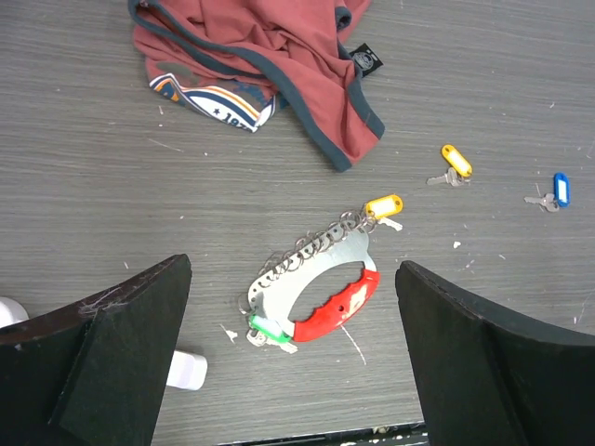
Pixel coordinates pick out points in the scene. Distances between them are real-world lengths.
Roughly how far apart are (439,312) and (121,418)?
91mm

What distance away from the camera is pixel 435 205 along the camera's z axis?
1.431 ft

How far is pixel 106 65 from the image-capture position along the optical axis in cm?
38.2

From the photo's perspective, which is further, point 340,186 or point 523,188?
point 523,188

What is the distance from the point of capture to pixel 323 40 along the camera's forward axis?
1.292 feet

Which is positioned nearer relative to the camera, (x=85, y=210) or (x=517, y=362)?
(x=517, y=362)

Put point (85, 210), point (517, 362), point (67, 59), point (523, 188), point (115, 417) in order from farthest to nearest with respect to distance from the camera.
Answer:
point (523, 188) > point (67, 59) > point (85, 210) > point (115, 417) > point (517, 362)

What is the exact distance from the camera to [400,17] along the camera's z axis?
482 mm

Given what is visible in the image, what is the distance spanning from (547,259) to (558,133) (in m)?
0.185

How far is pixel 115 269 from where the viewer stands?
345mm

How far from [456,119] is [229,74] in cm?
29.3

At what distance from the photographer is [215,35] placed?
382 millimetres

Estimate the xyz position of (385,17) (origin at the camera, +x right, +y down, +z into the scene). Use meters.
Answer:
(0.116, -0.274, 0.477)

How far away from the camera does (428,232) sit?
42.7 cm

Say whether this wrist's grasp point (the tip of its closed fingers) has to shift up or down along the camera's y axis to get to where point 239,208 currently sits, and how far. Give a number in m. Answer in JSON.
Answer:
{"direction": "up", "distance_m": 0.034}

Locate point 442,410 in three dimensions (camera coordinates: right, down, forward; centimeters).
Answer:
(4.1, 5.3, 10.3)

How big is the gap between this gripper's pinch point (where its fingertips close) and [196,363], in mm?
217

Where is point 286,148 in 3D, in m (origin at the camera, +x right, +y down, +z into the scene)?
(-0.012, -0.085, 0.408)

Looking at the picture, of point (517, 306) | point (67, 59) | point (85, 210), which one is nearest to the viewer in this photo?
point (85, 210)

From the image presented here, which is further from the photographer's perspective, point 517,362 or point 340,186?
point 340,186

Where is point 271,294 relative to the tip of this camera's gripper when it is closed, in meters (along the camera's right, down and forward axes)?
(-0.024, 0.053, 0.219)

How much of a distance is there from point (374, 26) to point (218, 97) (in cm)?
23.8

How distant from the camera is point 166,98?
389 millimetres

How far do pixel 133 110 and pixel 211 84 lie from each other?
86 millimetres

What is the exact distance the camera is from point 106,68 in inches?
15.00

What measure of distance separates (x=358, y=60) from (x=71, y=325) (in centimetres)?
44.8

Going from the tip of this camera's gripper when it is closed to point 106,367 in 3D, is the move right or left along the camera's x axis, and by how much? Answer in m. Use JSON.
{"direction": "left", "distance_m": 0.043}
